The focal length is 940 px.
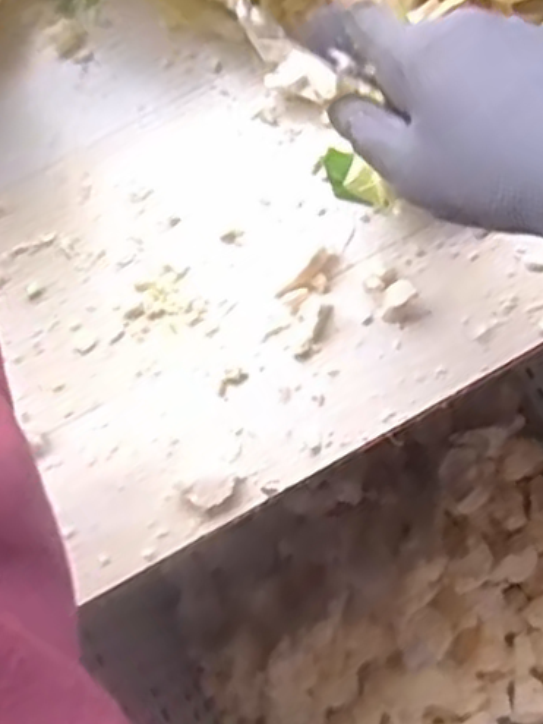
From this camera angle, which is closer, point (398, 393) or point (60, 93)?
point (398, 393)

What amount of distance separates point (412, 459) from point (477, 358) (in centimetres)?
24.4

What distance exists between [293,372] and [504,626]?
1.064 ft

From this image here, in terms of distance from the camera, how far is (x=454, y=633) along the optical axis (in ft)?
2.186

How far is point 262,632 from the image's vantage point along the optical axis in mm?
713

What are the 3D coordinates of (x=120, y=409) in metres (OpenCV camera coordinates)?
(-0.072, 0.024, 0.475)

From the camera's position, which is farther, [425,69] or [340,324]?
[340,324]

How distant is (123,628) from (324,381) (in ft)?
1.187

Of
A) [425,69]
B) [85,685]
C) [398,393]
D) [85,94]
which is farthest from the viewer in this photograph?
[85,94]

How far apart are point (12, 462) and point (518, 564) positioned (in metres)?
0.467

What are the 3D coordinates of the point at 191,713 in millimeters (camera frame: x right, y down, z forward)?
(-56, 254, 691)

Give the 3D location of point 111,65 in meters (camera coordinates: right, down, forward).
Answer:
(-0.081, -0.155, 0.509)

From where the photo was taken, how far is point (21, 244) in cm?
49.8

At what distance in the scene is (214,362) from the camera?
473 mm

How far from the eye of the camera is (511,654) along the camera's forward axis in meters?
0.677

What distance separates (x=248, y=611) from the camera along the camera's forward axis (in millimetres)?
721

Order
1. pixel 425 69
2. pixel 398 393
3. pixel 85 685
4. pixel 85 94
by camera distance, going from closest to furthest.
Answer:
pixel 85 685, pixel 425 69, pixel 398 393, pixel 85 94

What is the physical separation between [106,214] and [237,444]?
13.7 centimetres

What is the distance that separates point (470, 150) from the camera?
327 millimetres

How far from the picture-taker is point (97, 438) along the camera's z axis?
473 mm

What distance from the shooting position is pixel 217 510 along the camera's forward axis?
457 mm

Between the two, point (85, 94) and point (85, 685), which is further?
point (85, 94)

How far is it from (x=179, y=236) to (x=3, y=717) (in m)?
0.285
